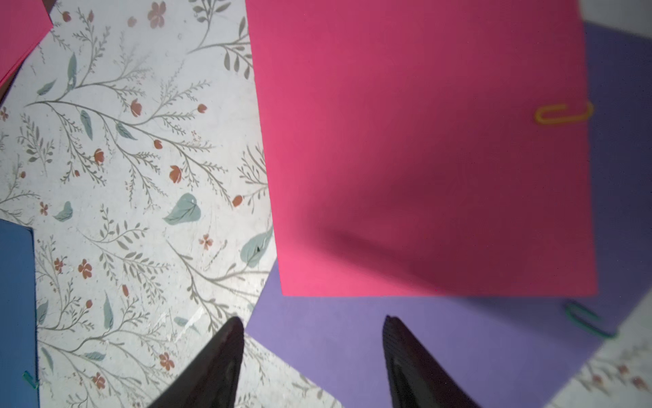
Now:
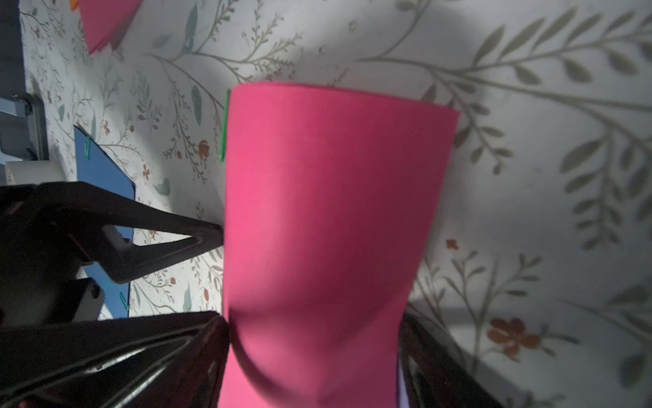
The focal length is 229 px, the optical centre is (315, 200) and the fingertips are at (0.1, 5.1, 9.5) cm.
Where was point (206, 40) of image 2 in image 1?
[86, 75]
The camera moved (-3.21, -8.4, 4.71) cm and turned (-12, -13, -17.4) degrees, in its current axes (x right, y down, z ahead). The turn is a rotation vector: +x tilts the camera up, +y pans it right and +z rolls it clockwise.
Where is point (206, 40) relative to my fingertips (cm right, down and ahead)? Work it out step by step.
Match in image 1: (86, 75)
Lens distortion: small
Without the rotation = (86, 75) rotated by (12, 13, 17.4) degrees = (195, -25)
Disparity in y = -25 - 40 = -65 px
Pixels from centre = -25 - 200 = -225 px
Depth = (focal length * move down - pixels from centre * move ahead) / disparity = (229 * (-8.4) - (-225) * 4.71) / (-65) = (-1923.6 - (-1059.75)) / (-65) = -863.85 / (-65) = 13.3 cm
Right of the camera ≈ -6.3 cm
Down from the camera ≈ -8.7 cm
From the fingertips = (right, down, depth) - fingertips = (-6.3, -8.7, 13.3) - (0.1, 5.1, 9.5) = (-6.4, -13.8, 3.8) cm
If I closed now, would that point be between the fingertips? no
